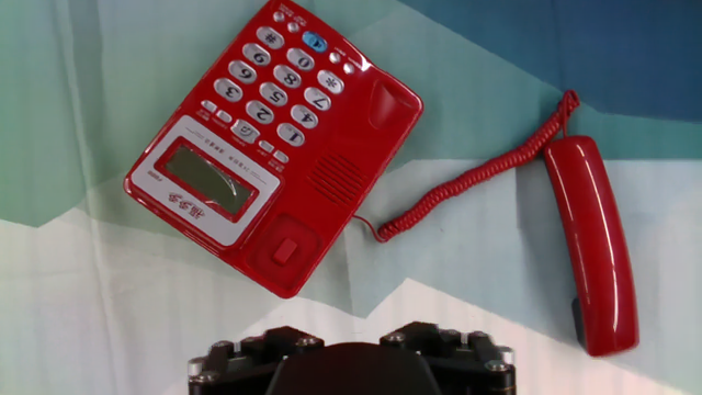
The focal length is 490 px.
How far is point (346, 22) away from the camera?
1.368 feet

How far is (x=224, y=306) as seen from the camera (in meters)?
0.448

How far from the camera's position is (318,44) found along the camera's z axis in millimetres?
389

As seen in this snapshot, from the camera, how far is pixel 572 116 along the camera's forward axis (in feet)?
1.425

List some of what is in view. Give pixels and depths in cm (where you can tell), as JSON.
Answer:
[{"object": "red telephone", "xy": [237, 165], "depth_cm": 37.9}, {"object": "red handset", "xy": [593, 247], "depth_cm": 41.5}, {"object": "coiled cord", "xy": [472, 180]}]

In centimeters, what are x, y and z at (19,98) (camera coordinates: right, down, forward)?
(-28.4, -9.0, 41.8)

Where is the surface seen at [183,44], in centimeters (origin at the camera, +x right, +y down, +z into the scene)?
(-14.3, -13.4, 41.5)

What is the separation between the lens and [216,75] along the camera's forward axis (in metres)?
0.379

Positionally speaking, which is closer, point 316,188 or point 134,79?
point 316,188

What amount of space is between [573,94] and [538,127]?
3.8cm

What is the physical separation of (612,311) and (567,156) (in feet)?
0.453

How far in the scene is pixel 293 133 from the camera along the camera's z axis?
15.20 inches

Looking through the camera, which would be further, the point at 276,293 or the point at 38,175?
the point at 38,175

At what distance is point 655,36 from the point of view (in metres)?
0.426

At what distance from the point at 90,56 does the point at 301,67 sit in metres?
0.181

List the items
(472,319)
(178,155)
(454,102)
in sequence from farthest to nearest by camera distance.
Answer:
(472,319) > (454,102) > (178,155)

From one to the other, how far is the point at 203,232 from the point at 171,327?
12.8cm

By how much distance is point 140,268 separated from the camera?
442mm
